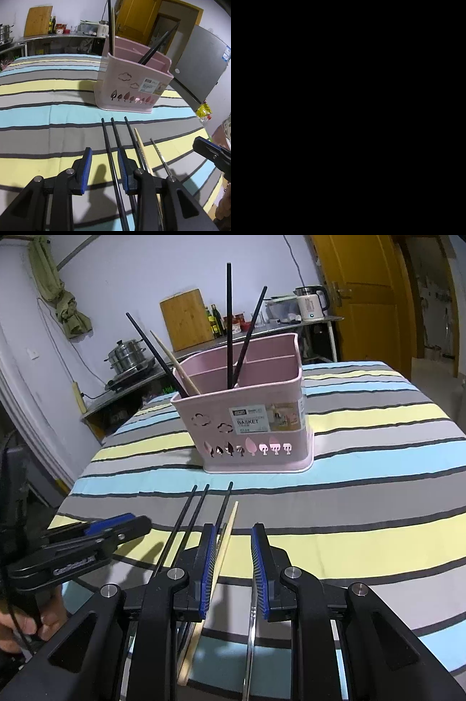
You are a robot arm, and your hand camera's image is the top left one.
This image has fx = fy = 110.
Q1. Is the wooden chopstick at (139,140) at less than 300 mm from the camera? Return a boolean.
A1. True

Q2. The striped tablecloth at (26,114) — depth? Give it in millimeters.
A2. 152

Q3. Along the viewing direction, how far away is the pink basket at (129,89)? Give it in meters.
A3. 0.205

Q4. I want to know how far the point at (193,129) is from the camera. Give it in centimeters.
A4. 29.2

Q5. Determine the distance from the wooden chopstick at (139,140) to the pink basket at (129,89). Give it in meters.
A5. 0.099

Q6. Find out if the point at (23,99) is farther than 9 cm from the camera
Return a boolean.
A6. True

